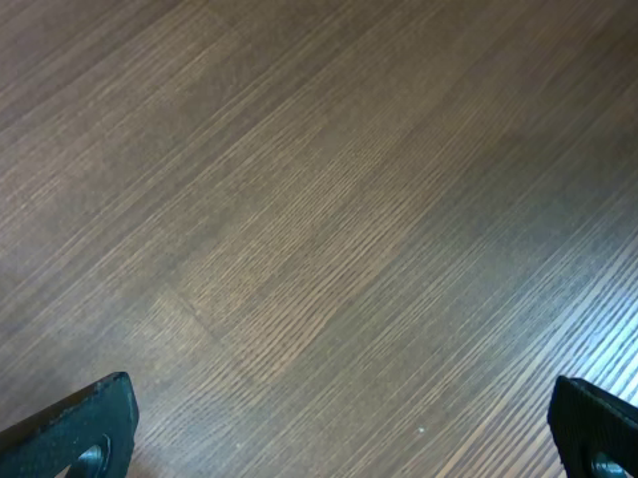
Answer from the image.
- Which is closer: point (456, 404), point (410, 39)?
- point (456, 404)
- Is the camera more than 10 cm away from point (52, 221)?
- yes
- Estimate how far from the lens point (622, 365) is.
- 27.9 cm
- How far away from the viewer does point (463, 213) sit?
- 30.5 cm
